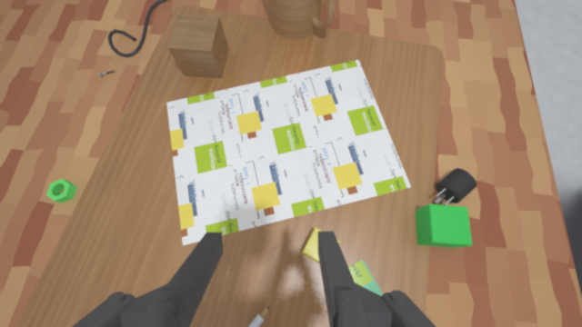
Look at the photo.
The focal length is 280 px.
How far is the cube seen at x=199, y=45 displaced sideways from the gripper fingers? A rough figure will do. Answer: 114 millimeters to the left
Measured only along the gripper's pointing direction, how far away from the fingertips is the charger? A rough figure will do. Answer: 197 millimeters
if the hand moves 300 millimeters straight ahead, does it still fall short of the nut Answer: No
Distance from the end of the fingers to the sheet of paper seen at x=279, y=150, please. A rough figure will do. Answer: 256 millimeters
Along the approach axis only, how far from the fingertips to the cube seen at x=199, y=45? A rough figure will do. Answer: 277 millimeters
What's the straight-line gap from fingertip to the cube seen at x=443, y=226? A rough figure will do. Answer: 246 millimeters
